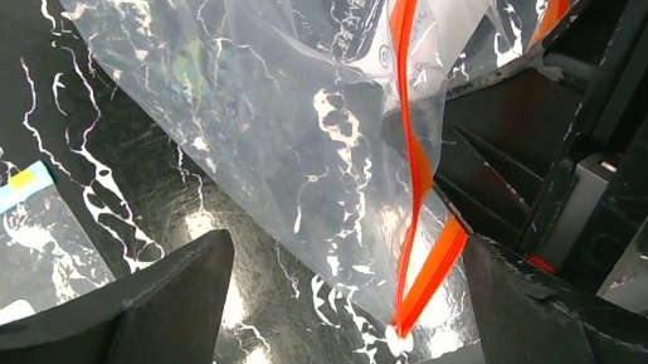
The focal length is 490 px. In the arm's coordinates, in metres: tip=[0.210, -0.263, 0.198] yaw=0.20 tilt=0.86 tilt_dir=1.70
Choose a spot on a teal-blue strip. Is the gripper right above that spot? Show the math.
Teal-blue strip: pixel (4, 199)
Spot straight below the gripper: (327, 211)
Offset right in the picture: about -0.212 m
Offset up in the picture: about 0.006 m
Picture right, in the arm's axes = (cos(yaw), sin(yaw)) = (cos(0.20), sin(0.20)) = (0.980, 0.199)
Picture up, in the arm's axes = (-sin(yaw), cos(yaw)) = (-0.199, 0.980)
Move = offset right * picture right + offset up * picture up = -0.212 * (0.980, 0.199) + 0.006 * (-0.199, 0.980) = (-0.209, -0.036) m
Goal = tip + move = (0.210, -0.263) + (-0.209, -0.036) = (0.001, -0.299) m
Length of the move = sqrt((-0.209)^2 + (-0.036)^2) = 0.212 m
Lined up (within 0.02 m)? 0.212 >= 0.02, so no
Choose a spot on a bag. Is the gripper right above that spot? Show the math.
Bag: pixel (242, 4)
Spot straight below the gripper: (327, 211)
Offset right in the picture: about -0.059 m
Offset up in the picture: about 0.138 m
Picture right, in the arm's axes = (cos(yaw), sin(yaw)) = (cos(0.20), sin(0.20)) = (0.980, 0.199)
Picture up, in the arm's axes = (-sin(yaw), cos(yaw)) = (-0.199, 0.980)
Move = offset right * picture right + offset up * picture up = -0.059 * (0.980, 0.199) + 0.138 * (-0.199, 0.980) = (-0.085, 0.123) m
Goal = tip + move = (0.210, -0.263) + (-0.085, 0.123) = (0.125, -0.140) m
Length of the move = sqrt((-0.085)^2 + 0.123^2) = 0.150 m
Lined up (within 0.02 m)? 0.150 >= 0.02, so no
